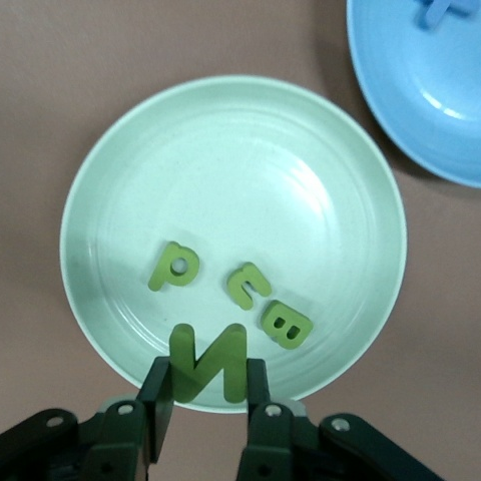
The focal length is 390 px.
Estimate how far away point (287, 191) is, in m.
0.239
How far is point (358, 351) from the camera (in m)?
0.243
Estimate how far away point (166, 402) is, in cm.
14.5
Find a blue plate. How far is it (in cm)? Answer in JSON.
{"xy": [476, 134], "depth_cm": 23.7}
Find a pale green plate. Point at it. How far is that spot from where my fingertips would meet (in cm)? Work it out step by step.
Where the fingertips would meet: pixel (209, 391), depth: about 16.4 cm
Pale green plate: pixel (241, 169), depth: about 23.4 cm
Ahead = object depth - fingertip depth = 23.4 - 16.4 = 7.0 cm
Right of the fingertips: about 1.5 cm
Down from the fingertips: about -10.7 cm
Distance = sqrt(ahead^2 + right^2 + down^2) = sqrt(7.0^2 + 1.5^2 + (-10.7)^2) = 12.9 cm
